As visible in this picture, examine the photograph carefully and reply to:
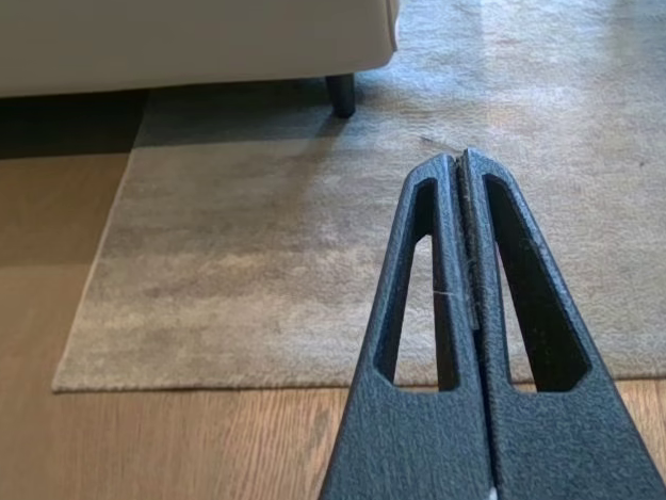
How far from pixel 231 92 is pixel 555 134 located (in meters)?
0.534

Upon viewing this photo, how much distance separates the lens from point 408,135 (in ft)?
3.400

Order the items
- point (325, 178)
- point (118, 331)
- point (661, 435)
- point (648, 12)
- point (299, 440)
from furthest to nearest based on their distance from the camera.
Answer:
1. point (648, 12)
2. point (325, 178)
3. point (118, 331)
4. point (299, 440)
5. point (661, 435)

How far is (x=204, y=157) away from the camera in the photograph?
107.8 cm

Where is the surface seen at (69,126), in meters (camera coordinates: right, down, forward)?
(-0.436, -0.208, 1.182)

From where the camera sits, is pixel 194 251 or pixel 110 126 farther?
pixel 110 126

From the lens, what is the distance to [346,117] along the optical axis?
1.078m

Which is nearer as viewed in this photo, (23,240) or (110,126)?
(23,240)

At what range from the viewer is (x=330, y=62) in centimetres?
91.7

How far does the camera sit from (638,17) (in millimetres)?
1106

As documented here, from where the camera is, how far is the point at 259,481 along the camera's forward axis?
0.793 m

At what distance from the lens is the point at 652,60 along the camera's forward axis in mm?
1044

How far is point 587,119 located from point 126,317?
715 mm

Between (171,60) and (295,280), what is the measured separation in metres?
0.342

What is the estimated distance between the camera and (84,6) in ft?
2.879

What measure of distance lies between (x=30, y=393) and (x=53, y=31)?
463 millimetres

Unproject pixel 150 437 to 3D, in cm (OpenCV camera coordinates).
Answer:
(-21.1, 21.9, 84.5)

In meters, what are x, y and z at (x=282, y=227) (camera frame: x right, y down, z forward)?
(-0.068, -0.032, 0.976)

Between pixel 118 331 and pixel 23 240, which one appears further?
pixel 23 240

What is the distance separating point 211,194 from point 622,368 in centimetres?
61.6

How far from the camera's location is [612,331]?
2.621ft

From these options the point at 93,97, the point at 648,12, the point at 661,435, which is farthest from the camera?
the point at 93,97

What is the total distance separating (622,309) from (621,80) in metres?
0.416
